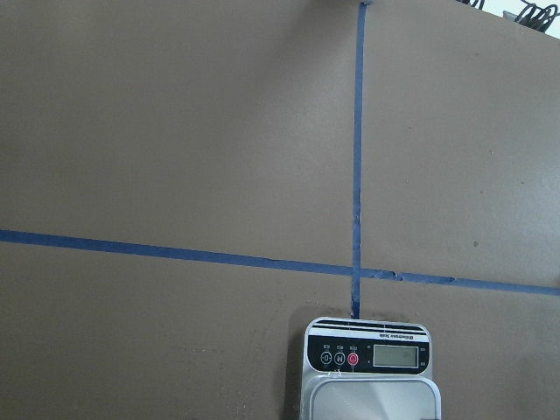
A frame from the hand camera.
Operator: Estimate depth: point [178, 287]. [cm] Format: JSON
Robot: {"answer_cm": 38.4}
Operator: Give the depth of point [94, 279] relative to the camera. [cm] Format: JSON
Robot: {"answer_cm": 36.3}
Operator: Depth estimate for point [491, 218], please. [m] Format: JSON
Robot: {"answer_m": 0.526}
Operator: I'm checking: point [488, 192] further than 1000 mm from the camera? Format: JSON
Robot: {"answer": false}
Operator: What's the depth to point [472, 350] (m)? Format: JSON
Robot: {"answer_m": 0.479}
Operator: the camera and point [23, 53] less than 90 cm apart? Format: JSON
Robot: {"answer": true}
